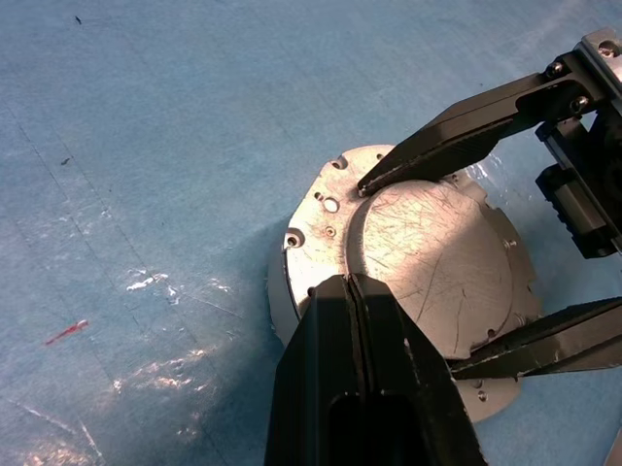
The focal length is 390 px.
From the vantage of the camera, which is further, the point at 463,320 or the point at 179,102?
the point at 179,102

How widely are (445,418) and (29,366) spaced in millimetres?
121

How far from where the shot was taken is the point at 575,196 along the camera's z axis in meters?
0.14

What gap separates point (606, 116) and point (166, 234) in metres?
0.16

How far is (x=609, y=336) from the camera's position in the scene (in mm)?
103

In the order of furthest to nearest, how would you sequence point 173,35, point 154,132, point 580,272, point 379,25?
1. point 379,25
2. point 580,272
3. point 173,35
4. point 154,132

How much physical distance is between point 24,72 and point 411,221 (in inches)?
6.43

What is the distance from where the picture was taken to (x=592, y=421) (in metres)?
0.17

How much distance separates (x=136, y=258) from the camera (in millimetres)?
138

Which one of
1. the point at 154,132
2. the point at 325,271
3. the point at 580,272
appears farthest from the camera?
the point at 580,272

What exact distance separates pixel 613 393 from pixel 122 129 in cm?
26.1

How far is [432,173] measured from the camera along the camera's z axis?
0.13 m

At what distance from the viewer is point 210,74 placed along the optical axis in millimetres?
185

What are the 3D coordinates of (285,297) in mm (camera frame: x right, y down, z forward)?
(-7, 18, 106)

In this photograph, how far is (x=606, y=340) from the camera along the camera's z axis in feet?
0.34

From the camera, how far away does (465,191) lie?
142mm

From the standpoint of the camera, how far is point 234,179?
0.17 meters

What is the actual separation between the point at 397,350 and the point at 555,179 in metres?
0.12

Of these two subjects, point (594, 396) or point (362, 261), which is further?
point (594, 396)

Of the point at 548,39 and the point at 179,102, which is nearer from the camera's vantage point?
the point at 179,102

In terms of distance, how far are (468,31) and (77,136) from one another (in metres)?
0.28

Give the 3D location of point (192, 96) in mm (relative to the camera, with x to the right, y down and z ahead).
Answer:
(-55, -64, 176)

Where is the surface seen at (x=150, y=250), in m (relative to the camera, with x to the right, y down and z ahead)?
(-0.060, 0.006, 0.141)
